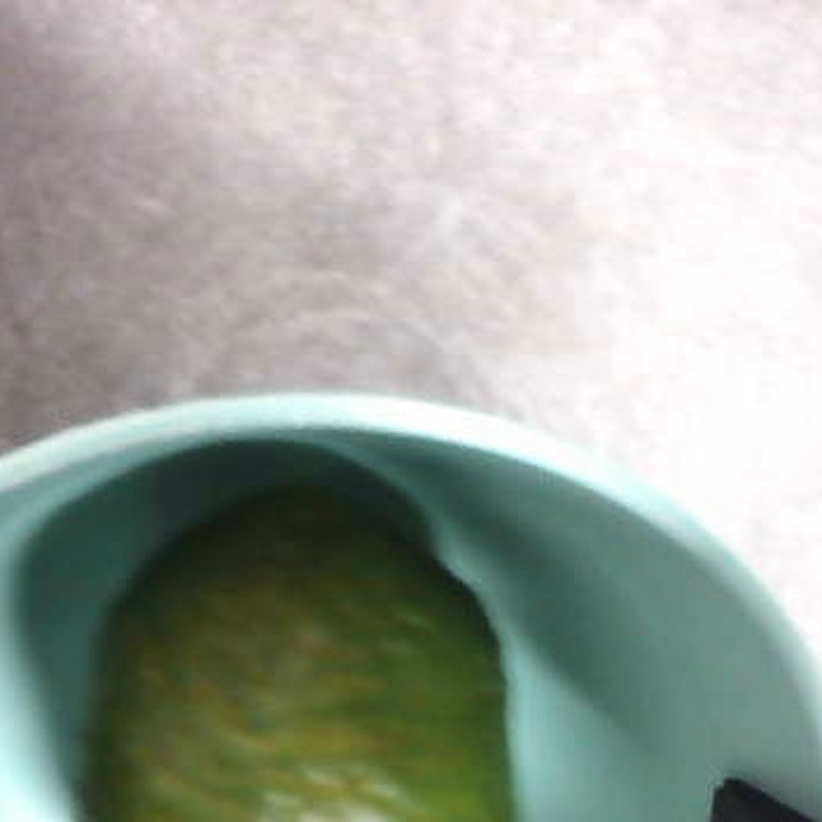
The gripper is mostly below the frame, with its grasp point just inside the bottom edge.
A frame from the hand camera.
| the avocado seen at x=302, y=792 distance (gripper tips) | 0.014 m |
